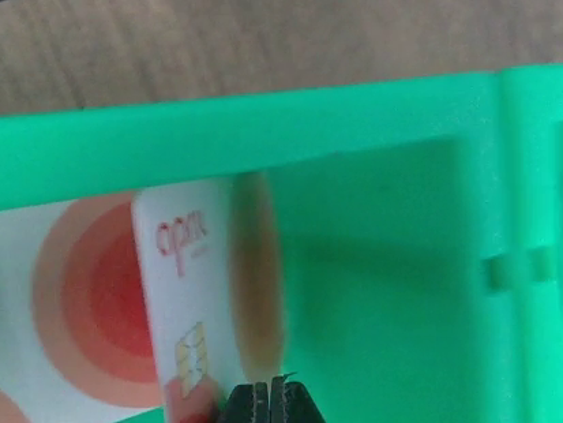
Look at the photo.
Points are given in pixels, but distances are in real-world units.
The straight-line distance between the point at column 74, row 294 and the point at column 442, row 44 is 0.147 m.
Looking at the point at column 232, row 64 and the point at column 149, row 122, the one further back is the point at column 232, row 64.
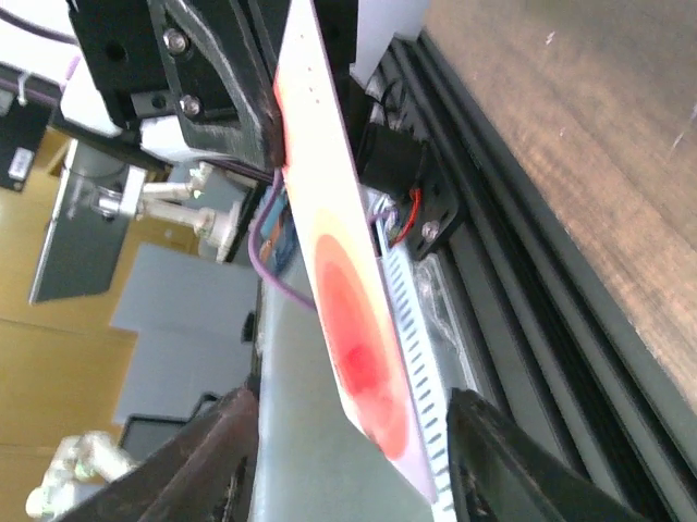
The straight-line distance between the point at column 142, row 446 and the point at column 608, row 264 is 2.567 m.
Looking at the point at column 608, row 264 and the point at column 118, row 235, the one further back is the point at column 118, row 235.
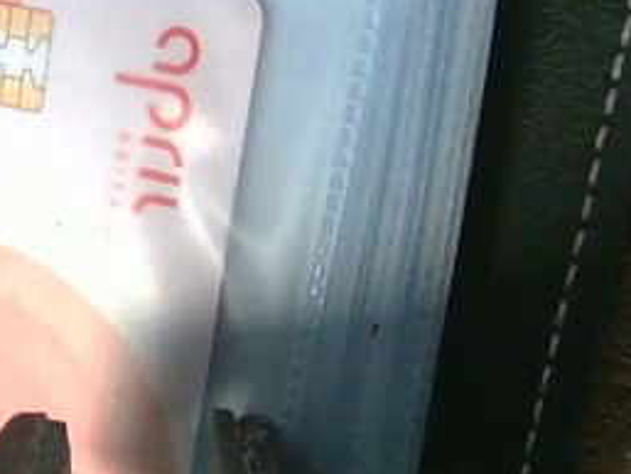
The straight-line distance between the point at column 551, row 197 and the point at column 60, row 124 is 0.048 m.
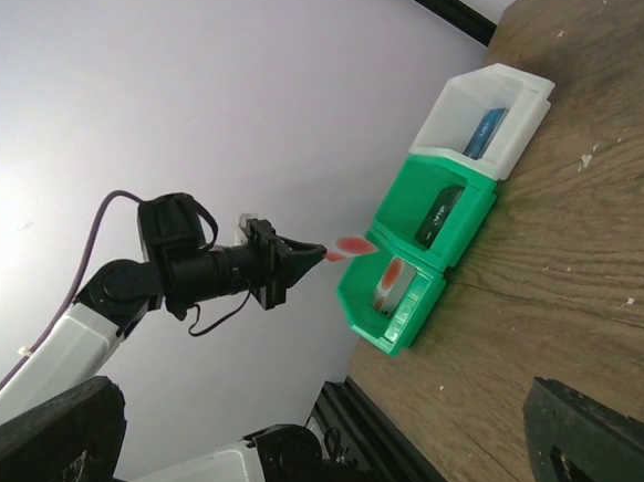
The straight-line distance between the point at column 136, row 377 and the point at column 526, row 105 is 0.695 m.
